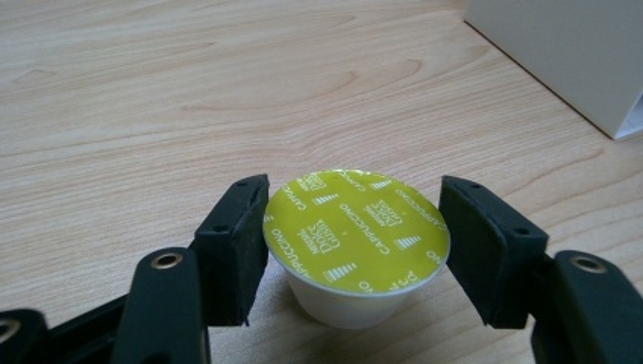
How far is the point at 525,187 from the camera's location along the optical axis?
0.478ft

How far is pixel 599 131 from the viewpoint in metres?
0.17

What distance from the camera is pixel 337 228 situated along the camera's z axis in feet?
0.26

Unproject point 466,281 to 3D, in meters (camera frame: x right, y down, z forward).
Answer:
(0.036, 0.025, 0.082)

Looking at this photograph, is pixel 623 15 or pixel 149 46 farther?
pixel 149 46

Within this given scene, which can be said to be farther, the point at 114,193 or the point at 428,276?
the point at 114,193

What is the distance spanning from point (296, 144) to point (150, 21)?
0.509ft

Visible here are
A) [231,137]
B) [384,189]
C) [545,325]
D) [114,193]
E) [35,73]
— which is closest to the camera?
[545,325]

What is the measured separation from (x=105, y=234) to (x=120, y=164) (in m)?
0.04

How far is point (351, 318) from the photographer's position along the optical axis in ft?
0.25

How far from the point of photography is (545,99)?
18.1 centimetres

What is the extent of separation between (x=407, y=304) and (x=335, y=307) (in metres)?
0.05

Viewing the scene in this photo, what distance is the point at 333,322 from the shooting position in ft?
0.27

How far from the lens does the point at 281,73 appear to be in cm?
19.2

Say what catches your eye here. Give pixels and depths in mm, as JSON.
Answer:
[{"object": "white coffee capsule", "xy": [357, 231], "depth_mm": 79}, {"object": "box", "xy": [562, 52], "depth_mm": 171}]

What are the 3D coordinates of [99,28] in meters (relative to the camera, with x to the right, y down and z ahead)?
(-0.150, -0.104, 0.220)

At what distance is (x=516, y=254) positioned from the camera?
6.7cm

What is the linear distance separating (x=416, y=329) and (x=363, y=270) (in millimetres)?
56
